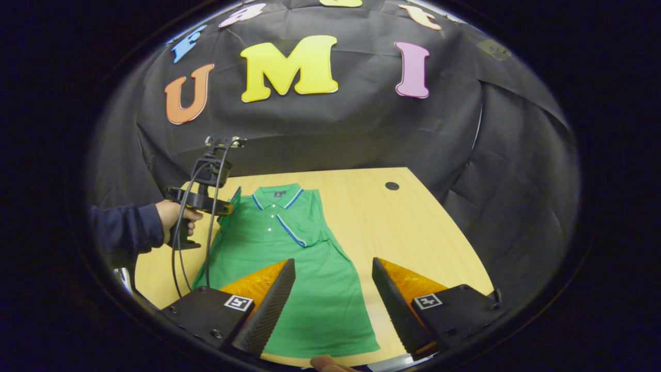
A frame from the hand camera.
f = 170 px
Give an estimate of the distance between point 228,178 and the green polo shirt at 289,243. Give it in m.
About 0.517m apart.
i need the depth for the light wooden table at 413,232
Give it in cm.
40.4cm, roughly.
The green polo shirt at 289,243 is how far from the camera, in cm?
It's about 38.8cm away.
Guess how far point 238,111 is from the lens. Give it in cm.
Approximately 48.5cm.
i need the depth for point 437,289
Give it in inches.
It's roughly 2.9in from the lens.
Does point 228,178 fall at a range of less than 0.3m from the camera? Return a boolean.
false
